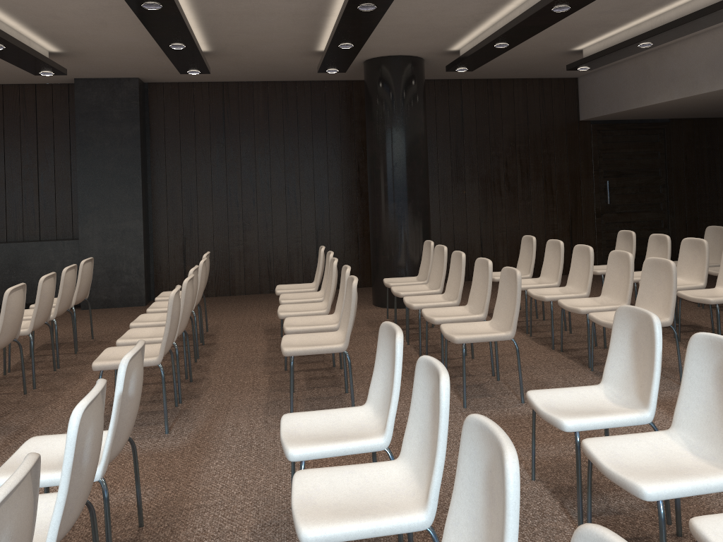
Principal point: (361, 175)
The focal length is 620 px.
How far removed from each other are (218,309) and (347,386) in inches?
153

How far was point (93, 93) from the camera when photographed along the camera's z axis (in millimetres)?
8469

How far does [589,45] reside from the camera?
7568 mm

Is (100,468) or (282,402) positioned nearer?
(100,468)

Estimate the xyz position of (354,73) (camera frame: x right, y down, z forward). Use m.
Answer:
(-0.11, -1.46, 8.87)

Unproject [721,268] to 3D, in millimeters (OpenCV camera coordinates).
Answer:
(3323, 860, 5717)

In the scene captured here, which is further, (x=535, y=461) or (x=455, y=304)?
(x=455, y=304)

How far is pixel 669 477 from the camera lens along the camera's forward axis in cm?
219

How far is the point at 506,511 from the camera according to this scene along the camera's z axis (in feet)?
4.67

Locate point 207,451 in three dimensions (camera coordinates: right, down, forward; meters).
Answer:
(-0.92, 1.64, 3.67)

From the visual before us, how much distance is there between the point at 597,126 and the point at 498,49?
167 inches

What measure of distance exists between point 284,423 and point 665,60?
697 cm

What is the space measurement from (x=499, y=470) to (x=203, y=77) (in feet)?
25.9

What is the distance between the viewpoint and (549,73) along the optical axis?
374 inches

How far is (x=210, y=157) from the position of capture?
9073mm

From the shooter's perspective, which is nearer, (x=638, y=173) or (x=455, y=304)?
(x=455, y=304)

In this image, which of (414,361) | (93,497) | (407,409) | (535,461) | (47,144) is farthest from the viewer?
(47,144)

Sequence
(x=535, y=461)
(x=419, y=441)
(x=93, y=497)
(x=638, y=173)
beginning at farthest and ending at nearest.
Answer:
(x=638, y=173), (x=535, y=461), (x=93, y=497), (x=419, y=441)

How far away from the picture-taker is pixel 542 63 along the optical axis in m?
8.66

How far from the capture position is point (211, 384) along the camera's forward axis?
4949mm

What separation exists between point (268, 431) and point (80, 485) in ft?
6.90

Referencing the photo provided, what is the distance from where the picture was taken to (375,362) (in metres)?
3.00

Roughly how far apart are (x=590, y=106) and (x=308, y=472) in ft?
27.8
